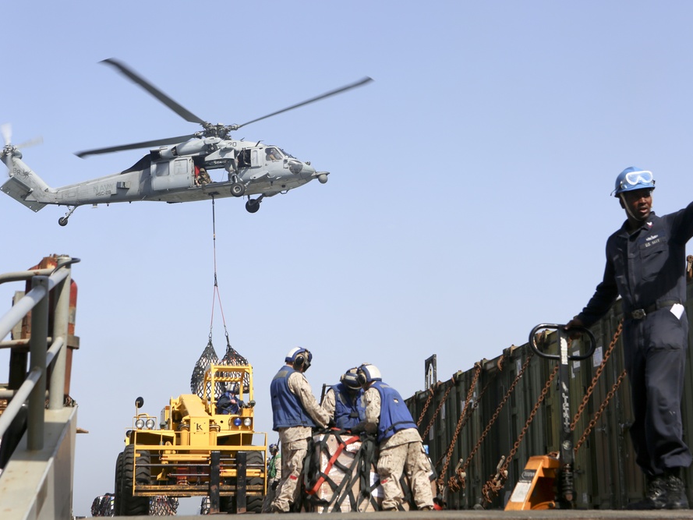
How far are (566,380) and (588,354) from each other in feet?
0.68

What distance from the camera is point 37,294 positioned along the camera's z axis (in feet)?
11.1

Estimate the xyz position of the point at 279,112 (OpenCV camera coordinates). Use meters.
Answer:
(-1.83, -4.02, 28.49)

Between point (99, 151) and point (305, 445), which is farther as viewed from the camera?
point (99, 151)

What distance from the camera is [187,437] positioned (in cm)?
1691

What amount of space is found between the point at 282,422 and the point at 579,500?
2640mm

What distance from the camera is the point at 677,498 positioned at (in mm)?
4659

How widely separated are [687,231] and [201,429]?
1301cm

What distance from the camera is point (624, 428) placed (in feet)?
25.0

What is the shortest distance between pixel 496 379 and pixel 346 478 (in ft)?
9.34

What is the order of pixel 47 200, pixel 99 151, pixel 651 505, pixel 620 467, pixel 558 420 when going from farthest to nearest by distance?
pixel 47 200 → pixel 99 151 → pixel 558 420 → pixel 620 467 → pixel 651 505

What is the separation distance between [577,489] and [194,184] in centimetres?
2385

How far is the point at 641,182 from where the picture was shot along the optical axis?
16.5 feet

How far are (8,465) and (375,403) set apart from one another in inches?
221

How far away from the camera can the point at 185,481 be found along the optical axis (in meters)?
16.6

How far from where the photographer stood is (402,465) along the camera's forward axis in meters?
8.75

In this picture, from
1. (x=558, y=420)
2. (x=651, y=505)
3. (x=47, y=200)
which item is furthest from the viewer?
(x=47, y=200)

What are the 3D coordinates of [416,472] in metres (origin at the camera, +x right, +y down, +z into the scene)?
(0.60, 1.83, 8.97)

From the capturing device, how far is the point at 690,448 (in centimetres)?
657

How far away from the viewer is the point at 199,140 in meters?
31.5

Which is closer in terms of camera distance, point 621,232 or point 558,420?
point 621,232

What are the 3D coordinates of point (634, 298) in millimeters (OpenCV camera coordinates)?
(1388, 184, 5015)

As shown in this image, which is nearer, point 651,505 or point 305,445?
point 651,505
